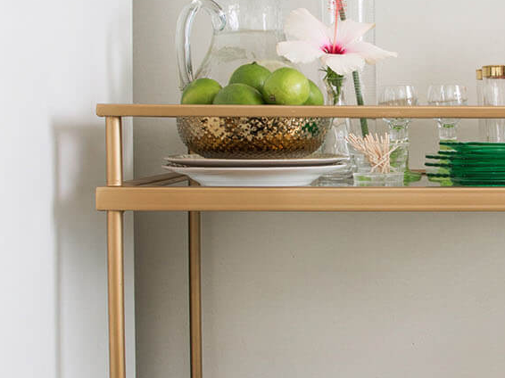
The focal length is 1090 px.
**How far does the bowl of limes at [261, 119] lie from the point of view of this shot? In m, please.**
1.09

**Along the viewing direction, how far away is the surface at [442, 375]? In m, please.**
1.42

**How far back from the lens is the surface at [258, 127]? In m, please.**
1.09

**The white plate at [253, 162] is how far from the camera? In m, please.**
1.08

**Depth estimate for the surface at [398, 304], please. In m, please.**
1.42

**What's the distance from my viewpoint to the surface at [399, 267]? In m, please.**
1.42

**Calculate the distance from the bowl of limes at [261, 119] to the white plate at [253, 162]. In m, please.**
0.05

